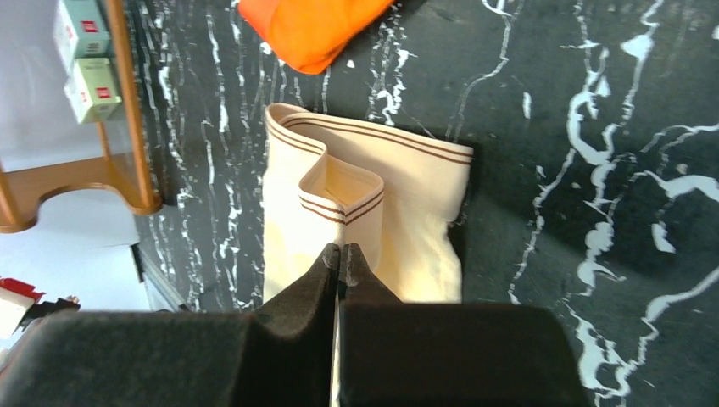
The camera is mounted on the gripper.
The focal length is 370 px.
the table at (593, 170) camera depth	140 millimetres.
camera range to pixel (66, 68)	467 millimetres.
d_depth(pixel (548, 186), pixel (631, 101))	28 millimetres.
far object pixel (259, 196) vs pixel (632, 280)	Pixel (259, 196).
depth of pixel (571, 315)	162 millimetres.
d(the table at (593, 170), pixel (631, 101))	27 millimetres.
